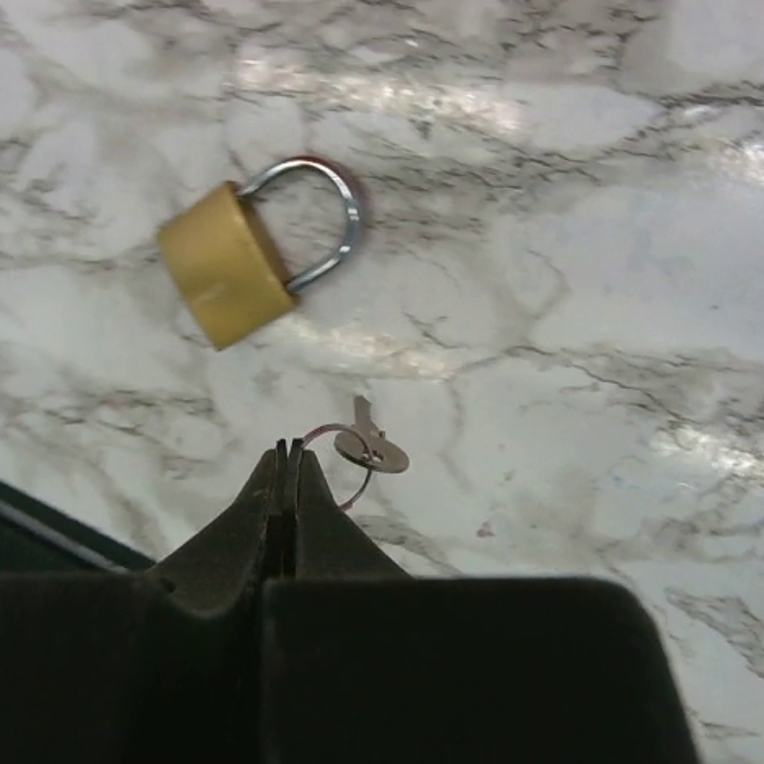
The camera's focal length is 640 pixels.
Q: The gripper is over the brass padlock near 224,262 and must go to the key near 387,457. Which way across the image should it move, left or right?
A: right
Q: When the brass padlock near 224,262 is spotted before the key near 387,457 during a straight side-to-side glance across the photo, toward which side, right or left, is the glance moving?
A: right
